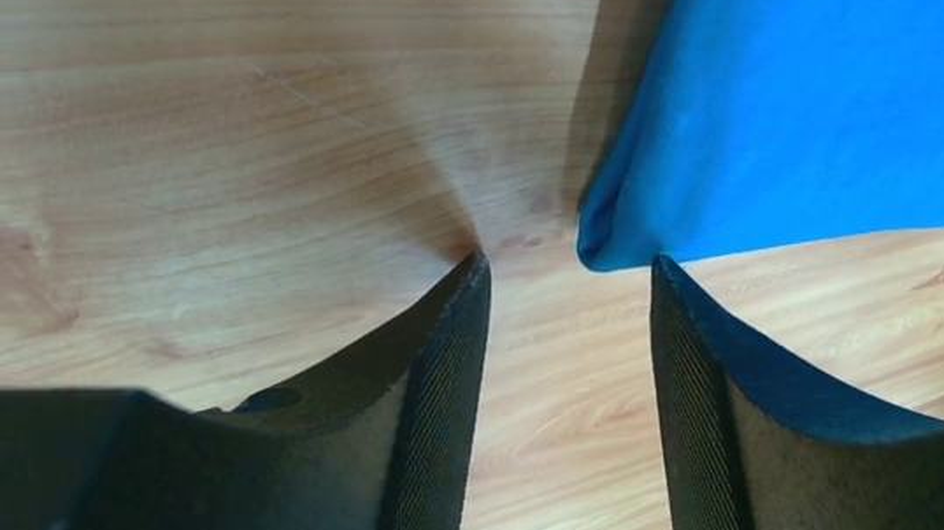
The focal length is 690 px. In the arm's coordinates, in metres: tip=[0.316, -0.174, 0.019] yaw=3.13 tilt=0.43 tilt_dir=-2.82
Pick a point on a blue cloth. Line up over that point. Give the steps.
Blue cloth: pixel (886, 53)
Spot straight below the gripper: (549, 242)
Error right in the image: about 0.071 m
Error up in the image: about 0.041 m
Image right, in the arm's axes = (cos(yaw), sin(yaw)) = (cos(3.13), sin(3.13)) = (-1.000, 0.012)
Image up, in the arm's axes = (-sin(yaw), cos(yaw)) = (-0.012, -1.000)
Move = error right * image right + error up * image up = 0.071 * (-1.000, 0.012) + 0.041 * (-0.012, -1.000) = (-0.071, -0.040) m
Goal = tip + move = (0.316, -0.174) + (-0.071, -0.040) = (0.245, -0.214) m
Distance to move = sqrt((-0.071)^2 + (-0.040)^2) = 0.081 m
Lined up to begin with (within 0.02 m)? 0.081 >= 0.02, so no
